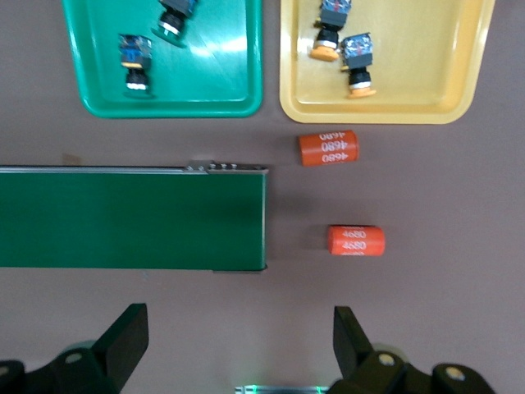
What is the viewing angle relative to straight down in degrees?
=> 20
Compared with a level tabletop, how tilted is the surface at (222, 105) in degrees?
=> 57
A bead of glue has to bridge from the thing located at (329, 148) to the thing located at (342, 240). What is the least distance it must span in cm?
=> 10.7
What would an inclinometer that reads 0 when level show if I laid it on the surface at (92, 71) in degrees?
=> 57
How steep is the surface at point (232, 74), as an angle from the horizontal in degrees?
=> 0
